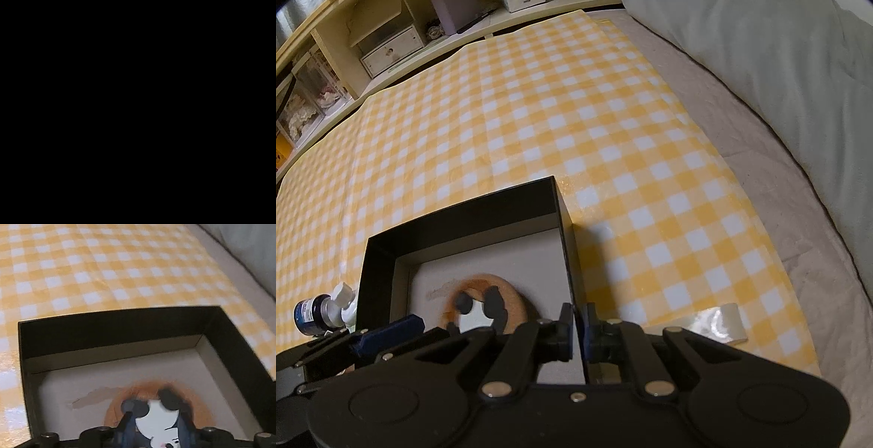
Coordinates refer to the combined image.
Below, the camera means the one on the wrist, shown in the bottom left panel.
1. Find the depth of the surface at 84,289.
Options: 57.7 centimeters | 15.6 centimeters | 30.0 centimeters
30.0 centimeters
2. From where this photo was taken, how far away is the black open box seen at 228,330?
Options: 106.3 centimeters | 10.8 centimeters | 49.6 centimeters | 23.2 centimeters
23.2 centimeters
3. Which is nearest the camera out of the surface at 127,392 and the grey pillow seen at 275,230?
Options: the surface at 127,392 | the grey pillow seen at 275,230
the surface at 127,392
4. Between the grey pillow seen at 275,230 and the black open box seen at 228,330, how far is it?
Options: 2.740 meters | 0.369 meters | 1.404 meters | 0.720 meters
0.369 meters
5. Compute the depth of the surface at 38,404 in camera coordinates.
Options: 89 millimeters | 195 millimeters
195 millimeters
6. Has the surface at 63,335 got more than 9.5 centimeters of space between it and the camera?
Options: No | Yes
Yes
